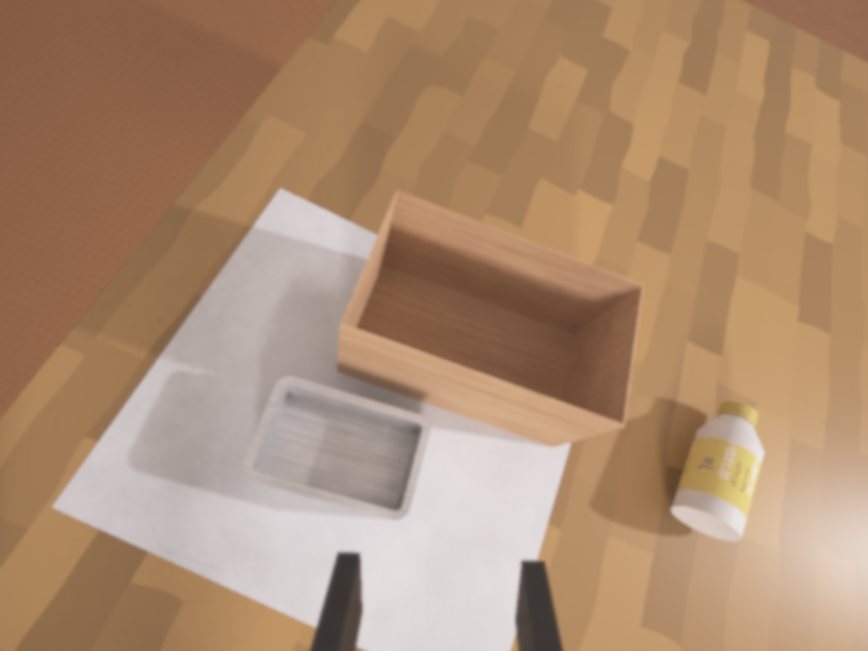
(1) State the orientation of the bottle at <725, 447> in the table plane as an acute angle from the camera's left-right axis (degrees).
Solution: 59 degrees
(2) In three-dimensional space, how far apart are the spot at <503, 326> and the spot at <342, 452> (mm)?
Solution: 178 millimetres
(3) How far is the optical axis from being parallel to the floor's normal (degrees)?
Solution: 23 degrees
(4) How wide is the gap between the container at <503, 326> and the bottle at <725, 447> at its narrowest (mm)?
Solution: 103 millimetres
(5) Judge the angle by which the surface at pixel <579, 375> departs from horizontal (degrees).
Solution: 90 degrees
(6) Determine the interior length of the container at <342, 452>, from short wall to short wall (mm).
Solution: 103 millimetres
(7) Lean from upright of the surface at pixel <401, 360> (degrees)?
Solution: 0 degrees
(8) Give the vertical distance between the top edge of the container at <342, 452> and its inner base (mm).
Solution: 38 millimetres
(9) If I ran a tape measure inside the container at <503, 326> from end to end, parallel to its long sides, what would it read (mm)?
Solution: 189 millimetres
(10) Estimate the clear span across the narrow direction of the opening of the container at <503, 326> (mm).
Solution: 105 millimetres
